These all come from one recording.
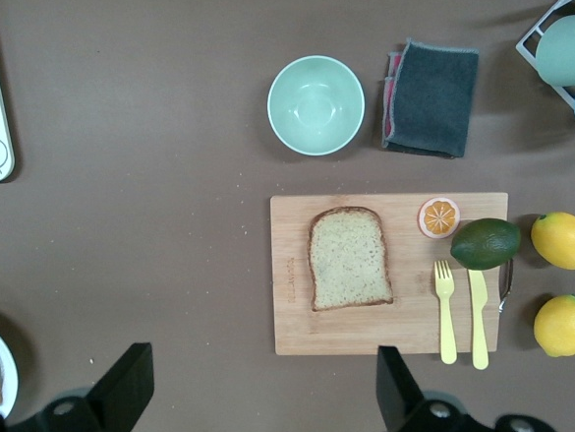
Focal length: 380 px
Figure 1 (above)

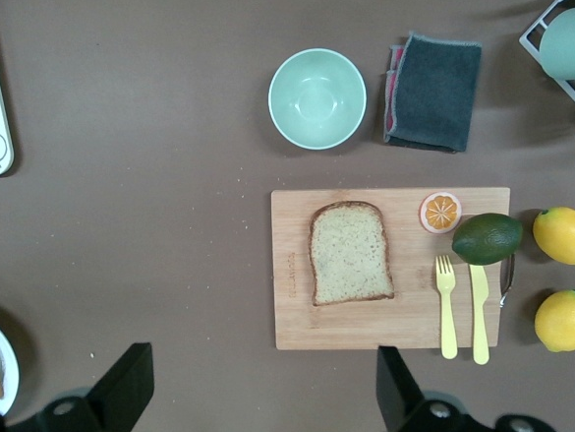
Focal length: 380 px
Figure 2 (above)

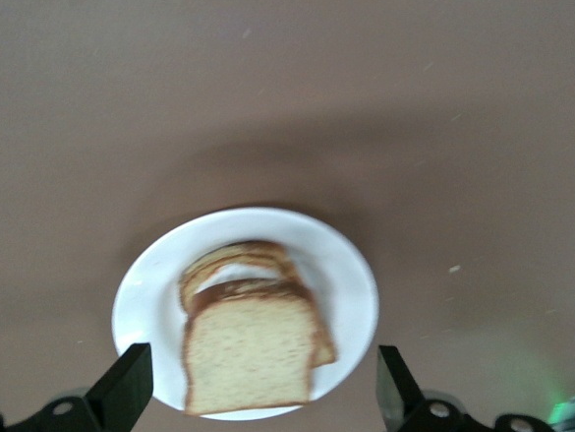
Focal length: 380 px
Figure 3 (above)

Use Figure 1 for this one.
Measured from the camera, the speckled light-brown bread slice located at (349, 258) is 53.8 cm away.
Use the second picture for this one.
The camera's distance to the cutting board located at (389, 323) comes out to 55.4 cm.
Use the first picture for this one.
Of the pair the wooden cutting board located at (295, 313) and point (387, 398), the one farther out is the wooden cutting board located at (295, 313).
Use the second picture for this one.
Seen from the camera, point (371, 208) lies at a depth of 51.8 cm.
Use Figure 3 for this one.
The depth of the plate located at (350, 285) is 33.1 cm.
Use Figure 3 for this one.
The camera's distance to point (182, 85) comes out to 27.6 cm.
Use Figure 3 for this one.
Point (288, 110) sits 29.4 cm from the camera.
